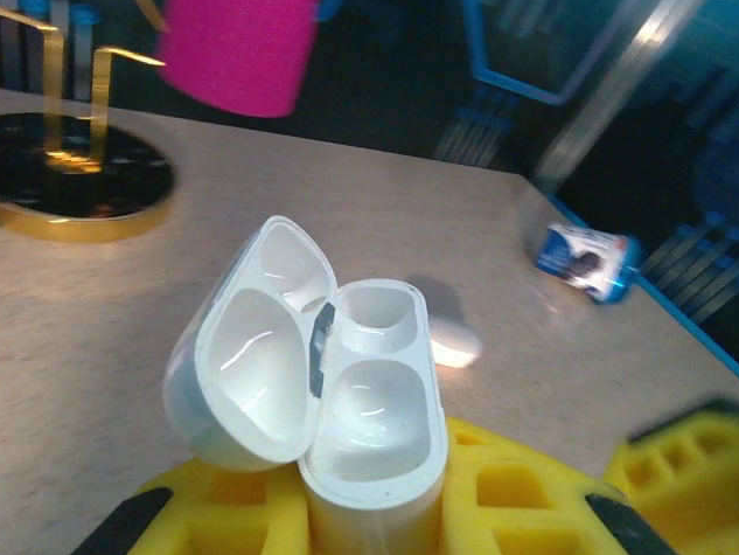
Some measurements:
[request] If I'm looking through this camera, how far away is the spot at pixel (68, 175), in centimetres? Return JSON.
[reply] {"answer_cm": 34.7}
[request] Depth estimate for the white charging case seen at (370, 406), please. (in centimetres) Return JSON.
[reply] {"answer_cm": 7.4}
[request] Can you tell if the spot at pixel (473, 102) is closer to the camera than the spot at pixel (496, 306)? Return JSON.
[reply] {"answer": false}
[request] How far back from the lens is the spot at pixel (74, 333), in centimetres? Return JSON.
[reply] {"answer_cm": 27.8}
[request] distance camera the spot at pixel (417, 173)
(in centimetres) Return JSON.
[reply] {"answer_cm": 68.3}
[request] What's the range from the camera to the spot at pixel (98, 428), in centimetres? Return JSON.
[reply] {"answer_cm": 24.4}
